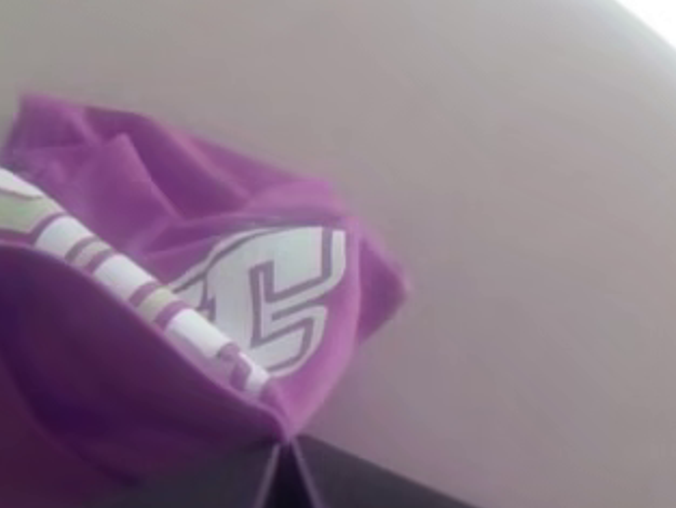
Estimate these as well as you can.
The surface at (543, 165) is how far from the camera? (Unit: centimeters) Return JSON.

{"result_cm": 33.2}

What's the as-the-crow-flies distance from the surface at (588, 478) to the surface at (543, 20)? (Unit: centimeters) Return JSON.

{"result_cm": 23.5}

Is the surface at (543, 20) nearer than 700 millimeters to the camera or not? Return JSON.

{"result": true}

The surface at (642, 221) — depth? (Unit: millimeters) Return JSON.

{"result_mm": 326}

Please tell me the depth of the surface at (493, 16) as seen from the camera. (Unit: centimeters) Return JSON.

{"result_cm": 36.9}

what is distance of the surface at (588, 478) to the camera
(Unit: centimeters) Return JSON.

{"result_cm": 27.3}

